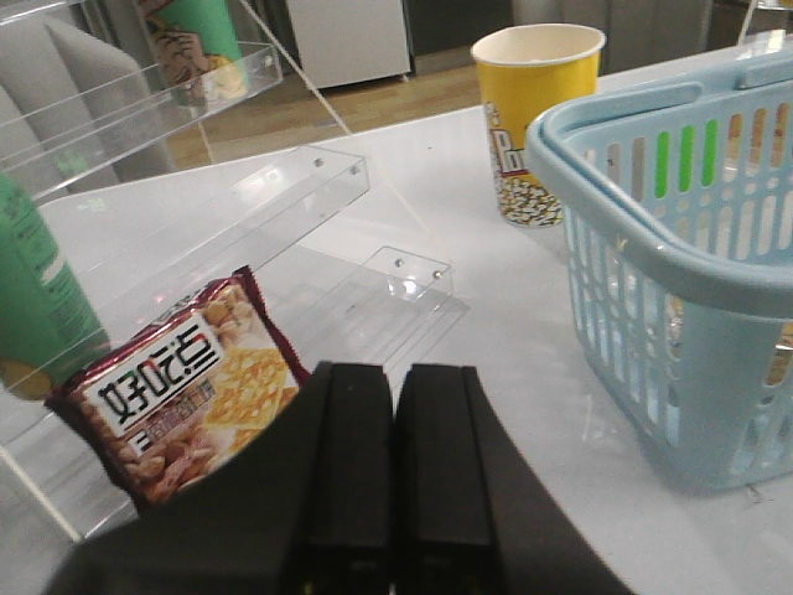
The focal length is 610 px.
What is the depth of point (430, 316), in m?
0.55
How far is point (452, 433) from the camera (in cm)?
9.2
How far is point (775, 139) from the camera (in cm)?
45.6
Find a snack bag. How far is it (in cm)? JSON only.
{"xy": [166, 408], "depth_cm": 36.7}
